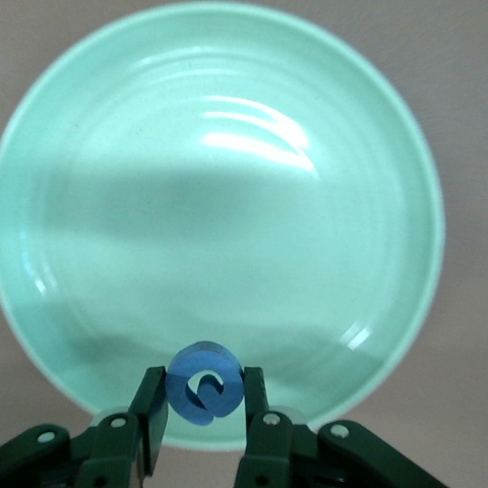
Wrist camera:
Estimate the blue letter near (x=200, y=382)'s real width, not how big it looks in the image. No need to be exact. 3 cm
What's farther from the viewpoint: the blue letter near (x=200, y=382) or the mint plate near (x=105, y=223)? The mint plate
